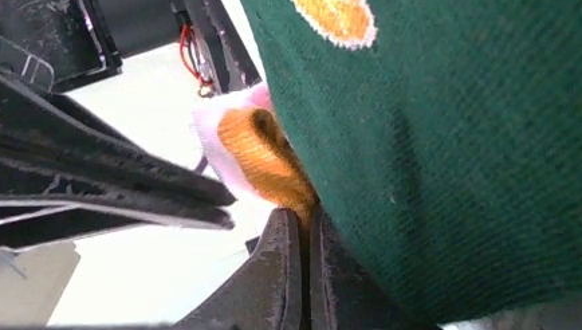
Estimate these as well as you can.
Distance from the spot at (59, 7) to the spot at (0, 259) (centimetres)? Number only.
58

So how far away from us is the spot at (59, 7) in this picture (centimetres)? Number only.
41

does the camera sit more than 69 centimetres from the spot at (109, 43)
Nope.

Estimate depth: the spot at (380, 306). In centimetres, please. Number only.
8

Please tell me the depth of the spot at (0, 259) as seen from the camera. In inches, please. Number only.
34

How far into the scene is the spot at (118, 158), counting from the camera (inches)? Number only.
6

